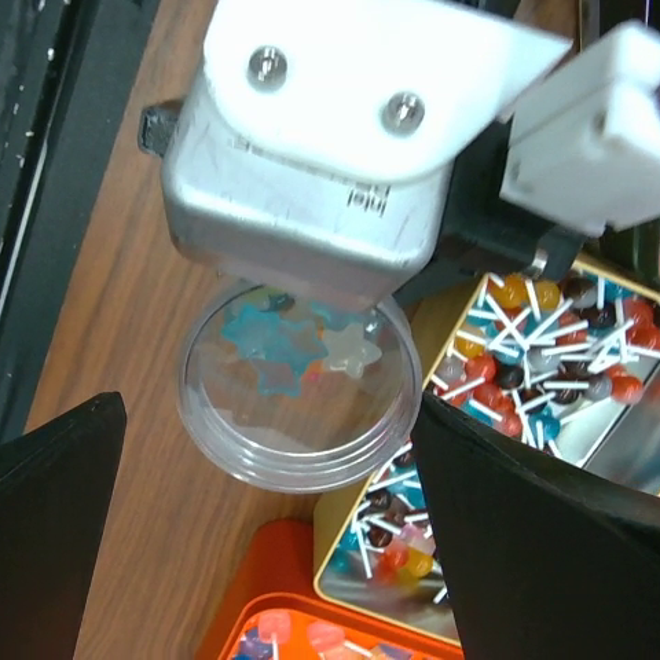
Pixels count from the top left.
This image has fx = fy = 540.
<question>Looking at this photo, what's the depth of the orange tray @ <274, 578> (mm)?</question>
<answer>Approximately 270mm.</answer>
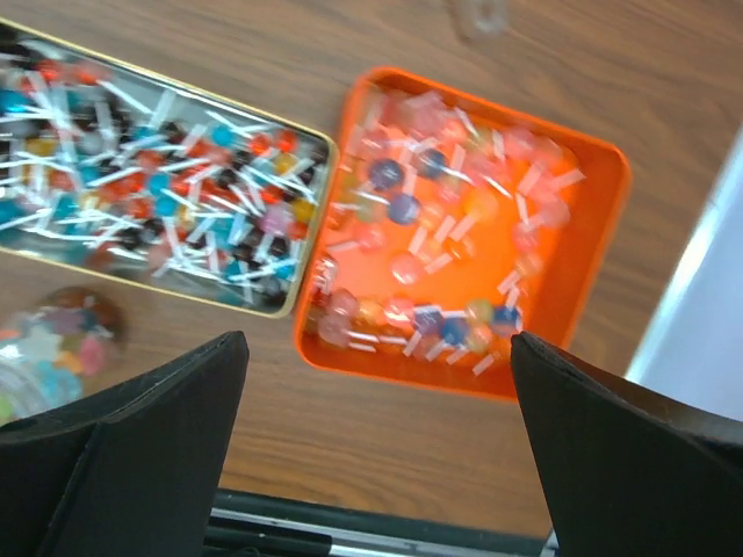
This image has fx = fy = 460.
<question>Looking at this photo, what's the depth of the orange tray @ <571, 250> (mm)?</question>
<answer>Approximately 330mm.</answer>
